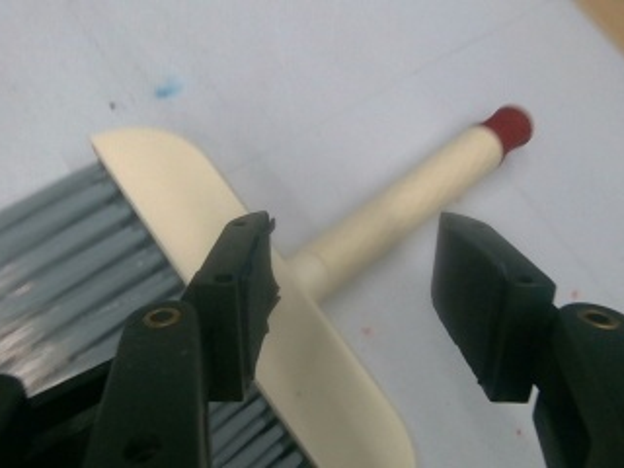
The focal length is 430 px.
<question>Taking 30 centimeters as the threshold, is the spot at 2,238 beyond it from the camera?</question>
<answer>no</answer>
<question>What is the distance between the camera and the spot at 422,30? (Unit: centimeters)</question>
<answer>roughly 23.3 centimeters</answer>
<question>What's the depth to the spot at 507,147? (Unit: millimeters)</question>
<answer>roughly 204 millimeters</answer>
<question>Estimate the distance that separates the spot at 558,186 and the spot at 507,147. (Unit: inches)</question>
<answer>roughly 1.6 inches</answer>
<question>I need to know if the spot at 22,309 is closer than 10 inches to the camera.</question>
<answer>yes</answer>
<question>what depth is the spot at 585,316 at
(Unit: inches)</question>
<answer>roughly 2.7 inches</answer>
